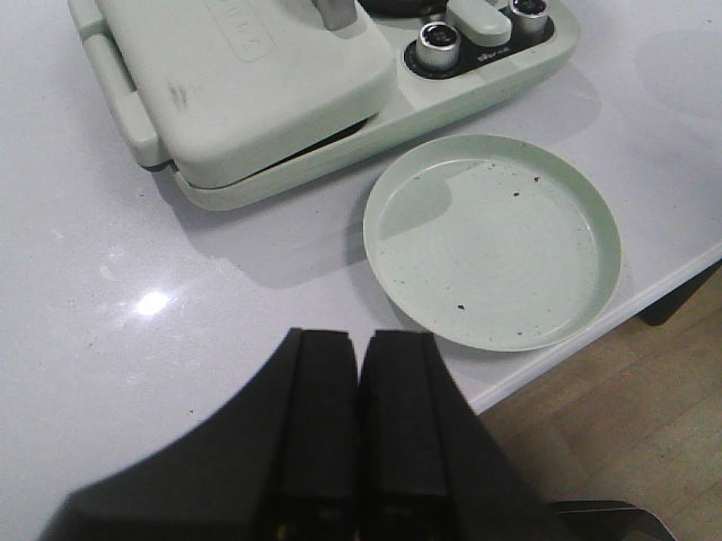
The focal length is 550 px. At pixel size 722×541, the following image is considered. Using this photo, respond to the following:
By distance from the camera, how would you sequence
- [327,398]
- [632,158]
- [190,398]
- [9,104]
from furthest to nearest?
[9,104], [632,158], [190,398], [327,398]

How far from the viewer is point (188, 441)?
76mm

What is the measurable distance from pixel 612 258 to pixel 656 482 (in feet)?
2.931

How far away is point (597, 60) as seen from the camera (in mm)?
518

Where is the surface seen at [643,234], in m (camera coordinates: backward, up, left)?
(-0.420, 0.008, -0.212)

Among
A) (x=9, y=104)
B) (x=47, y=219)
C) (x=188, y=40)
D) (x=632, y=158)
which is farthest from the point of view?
(x=9, y=104)

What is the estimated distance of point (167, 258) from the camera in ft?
1.341

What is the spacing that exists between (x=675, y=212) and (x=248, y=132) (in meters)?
0.327

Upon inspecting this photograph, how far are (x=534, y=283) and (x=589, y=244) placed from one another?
0.184 feet

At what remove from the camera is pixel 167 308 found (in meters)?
0.388

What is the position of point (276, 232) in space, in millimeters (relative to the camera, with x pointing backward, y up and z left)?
(-421, 10, 65)

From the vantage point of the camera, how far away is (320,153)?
0.388 metres

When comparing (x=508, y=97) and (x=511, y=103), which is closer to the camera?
(x=508, y=97)

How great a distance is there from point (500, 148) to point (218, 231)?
0.231 metres

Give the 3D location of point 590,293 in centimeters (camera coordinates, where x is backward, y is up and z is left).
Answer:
(-38.4, -3.3, -15.8)

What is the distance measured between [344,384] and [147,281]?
33.9 cm

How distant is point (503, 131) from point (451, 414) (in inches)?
16.49

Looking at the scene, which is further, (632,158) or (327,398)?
(632,158)

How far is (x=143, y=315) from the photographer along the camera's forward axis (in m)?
0.385

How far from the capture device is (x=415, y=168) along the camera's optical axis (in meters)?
0.437

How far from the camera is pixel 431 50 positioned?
1.353ft

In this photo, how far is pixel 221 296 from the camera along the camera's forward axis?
39.3cm

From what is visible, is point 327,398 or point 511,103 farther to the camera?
point 511,103
